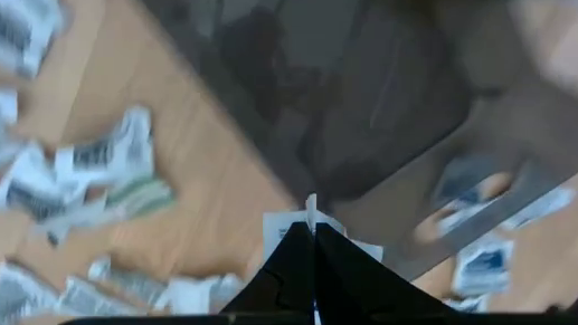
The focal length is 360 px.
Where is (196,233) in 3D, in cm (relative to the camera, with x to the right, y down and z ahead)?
(-6.3, 4.8, 24.1)

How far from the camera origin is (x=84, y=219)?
0.703ft

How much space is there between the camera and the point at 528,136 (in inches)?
10.14

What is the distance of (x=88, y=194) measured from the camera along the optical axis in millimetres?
215

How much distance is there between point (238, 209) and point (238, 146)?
0.043 m

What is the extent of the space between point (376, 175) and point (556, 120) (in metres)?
0.132

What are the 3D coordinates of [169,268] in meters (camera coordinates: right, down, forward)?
(-0.083, 0.074, 0.246)

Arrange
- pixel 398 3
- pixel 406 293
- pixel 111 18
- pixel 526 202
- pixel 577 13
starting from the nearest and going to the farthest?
pixel 406 293 → pixel 111 18 → pixel 398 3 → pixel 577 13 → pixel 526 202

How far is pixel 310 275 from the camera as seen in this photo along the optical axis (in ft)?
0.236

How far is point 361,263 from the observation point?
77mm

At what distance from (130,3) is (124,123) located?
66 mm

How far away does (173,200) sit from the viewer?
23.1 centimetres

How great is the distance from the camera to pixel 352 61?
22.1cm

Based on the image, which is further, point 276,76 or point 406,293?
point 276,76

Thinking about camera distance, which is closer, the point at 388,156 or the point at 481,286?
the point at 388,156

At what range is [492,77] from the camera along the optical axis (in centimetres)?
23.9

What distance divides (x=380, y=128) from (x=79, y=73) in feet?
0.603

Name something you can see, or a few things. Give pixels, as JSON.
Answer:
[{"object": "small white packet", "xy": [282, 230]}]
